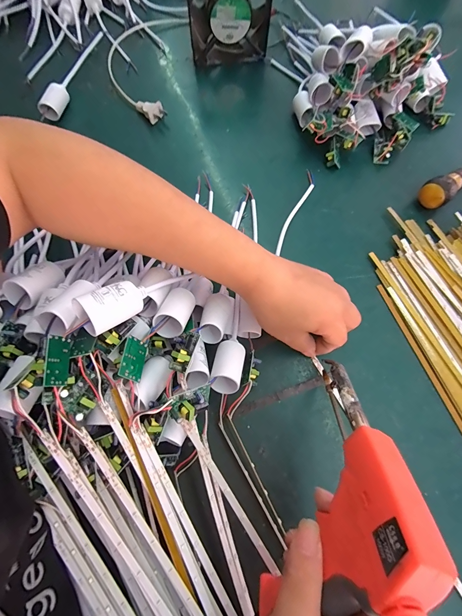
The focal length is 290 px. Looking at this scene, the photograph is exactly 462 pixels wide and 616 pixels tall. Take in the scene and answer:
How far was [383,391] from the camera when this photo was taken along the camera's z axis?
0.313 meters

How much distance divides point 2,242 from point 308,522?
0.287 m

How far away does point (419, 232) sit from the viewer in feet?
1.200

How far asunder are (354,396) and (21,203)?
0.973 ft

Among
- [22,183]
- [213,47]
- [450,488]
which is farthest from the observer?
[213,47]

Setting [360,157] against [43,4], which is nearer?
[360,157]

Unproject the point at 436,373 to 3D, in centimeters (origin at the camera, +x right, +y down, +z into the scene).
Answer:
(22.1, 7.1, 31.3)

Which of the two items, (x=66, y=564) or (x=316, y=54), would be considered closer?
(x=66, y=564)

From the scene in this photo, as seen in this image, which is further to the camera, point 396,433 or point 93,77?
point 93,77

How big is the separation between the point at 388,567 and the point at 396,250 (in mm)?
322

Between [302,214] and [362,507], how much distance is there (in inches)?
12.60

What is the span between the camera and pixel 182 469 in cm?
28.3

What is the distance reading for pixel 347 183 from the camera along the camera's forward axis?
1.339ft

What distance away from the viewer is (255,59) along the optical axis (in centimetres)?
48.5

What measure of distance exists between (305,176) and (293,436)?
337mm

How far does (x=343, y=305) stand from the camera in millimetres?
274

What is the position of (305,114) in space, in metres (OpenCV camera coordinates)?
(0.106, -0.275, 0.415)

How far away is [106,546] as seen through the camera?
0.242m

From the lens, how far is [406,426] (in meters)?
0.303

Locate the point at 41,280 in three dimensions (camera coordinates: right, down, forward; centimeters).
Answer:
(-16.1, -2.4, 24.7)

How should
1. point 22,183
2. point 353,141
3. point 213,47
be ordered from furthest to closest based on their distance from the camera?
point 213,47 → point 353,141 → point 22,183

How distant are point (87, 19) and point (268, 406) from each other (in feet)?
2.338

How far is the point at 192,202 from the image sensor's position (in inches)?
9.44
